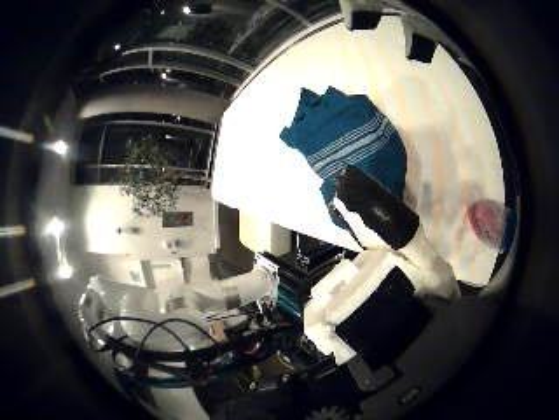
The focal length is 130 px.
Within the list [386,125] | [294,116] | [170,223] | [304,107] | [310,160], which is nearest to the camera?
[386,125]

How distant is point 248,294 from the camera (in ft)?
1.129

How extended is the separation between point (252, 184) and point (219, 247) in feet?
10.153

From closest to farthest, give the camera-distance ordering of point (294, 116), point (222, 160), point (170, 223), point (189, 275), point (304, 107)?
point (304, 107)
point (294, 116)
point (222, 160)
point (170, 223)
point (189, 275)

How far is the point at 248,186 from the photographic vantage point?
0.681 m

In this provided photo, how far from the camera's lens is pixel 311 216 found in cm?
38.5

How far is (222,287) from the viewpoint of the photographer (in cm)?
32.0

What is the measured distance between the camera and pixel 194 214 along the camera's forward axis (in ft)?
9.126

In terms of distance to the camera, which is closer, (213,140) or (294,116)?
(294,116)

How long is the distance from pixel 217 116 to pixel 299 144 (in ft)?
9.595

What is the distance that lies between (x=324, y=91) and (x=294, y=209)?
1.348 feet

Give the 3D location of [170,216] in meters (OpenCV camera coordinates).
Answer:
(-2.390, 0.206, 2.397)

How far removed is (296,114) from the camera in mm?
419

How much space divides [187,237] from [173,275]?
3.927ft

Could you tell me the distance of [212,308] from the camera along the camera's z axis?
0.269 m

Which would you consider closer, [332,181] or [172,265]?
[332,181]

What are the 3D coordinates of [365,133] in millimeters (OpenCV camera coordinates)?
(194, -162, 235)

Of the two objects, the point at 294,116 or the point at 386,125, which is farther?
the point at 294,116

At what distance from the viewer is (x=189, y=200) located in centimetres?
270.2

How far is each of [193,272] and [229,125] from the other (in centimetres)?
368.0

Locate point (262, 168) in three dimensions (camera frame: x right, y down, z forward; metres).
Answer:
(-0.070, -0.172, 0.584)

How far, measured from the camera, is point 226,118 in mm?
1130

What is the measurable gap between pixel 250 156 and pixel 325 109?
0.480 metres
